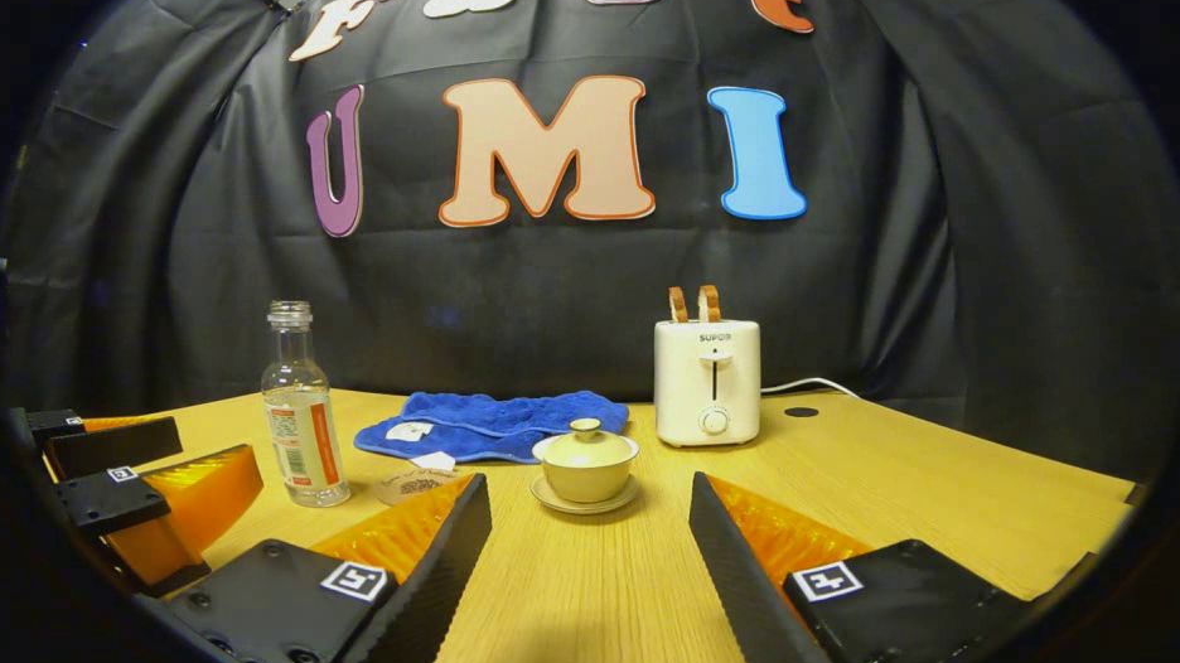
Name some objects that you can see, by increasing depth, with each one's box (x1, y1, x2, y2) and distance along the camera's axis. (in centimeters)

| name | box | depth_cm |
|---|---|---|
| clear plastic bottle | [261, 301, 350, 508] | 26.1 |
| lidded ceramic bowl | [533, 418, 638, 503] | 29.4 |
| white toaster | [653, 286, 760, 446] | 44.9 |
| blue towel | [354, 391, 628, 464] | 48.7 |
| decorative letter | [306, 84, 364, 238] | 64.1 |
| decorative letter | [439, 76, 656, 227] | 64.6 |
| decorative letter | [707, 87, 806, 221] | 65.4 |

